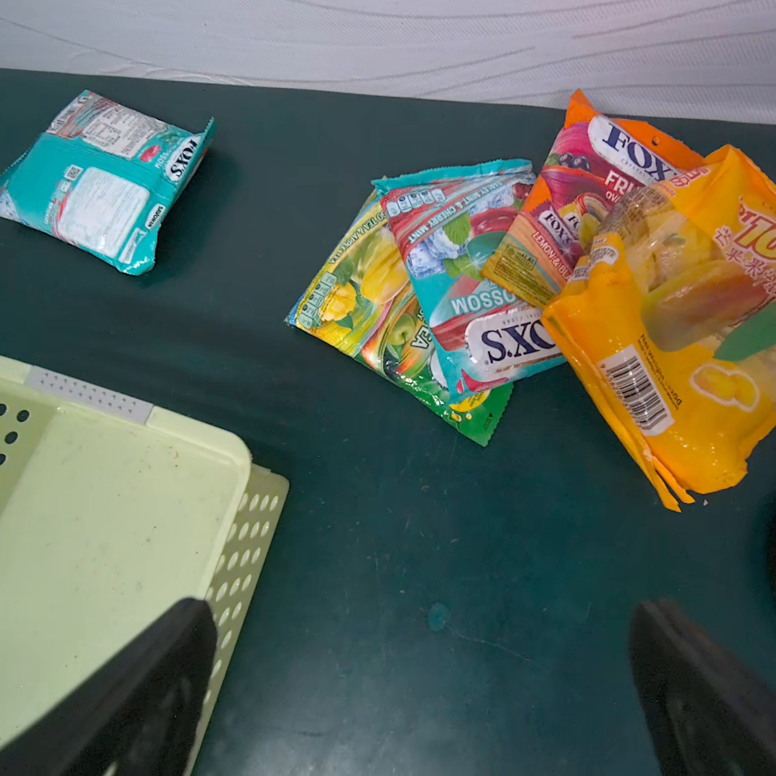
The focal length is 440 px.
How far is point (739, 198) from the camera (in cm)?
26.0
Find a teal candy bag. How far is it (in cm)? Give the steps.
Position in the image: (91, 187)
Opposite edges: (65, 241), (125, 106)
Size in the image = √((125 − 65)² + (241 − 106)²) = 148 px
True size ≈ 12.5 cm
Distance = focal length × true size / size in the image = 440 × 12.5 / 148 = 37.2 cm
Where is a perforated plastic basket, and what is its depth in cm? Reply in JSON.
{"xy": [39, 507], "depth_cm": 30.0}
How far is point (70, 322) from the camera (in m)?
0.35
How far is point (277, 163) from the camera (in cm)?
38.9
